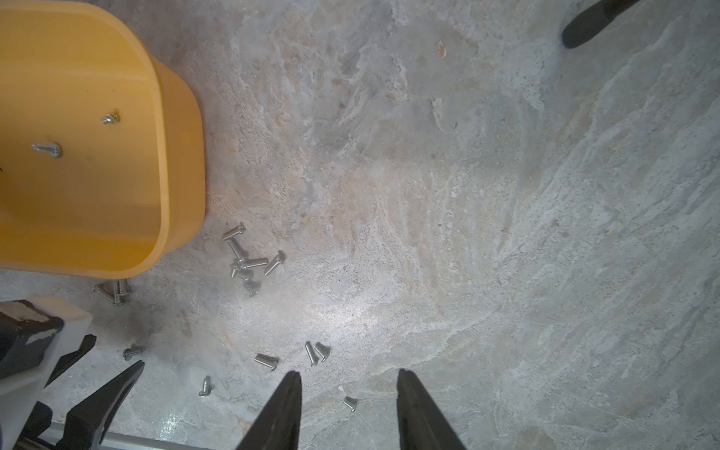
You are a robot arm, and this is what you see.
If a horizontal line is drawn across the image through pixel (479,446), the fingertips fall above it.
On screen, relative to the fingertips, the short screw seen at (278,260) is higher.
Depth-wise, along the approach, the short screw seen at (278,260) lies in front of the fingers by 6in.
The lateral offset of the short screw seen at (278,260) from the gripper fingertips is 3in to the left.
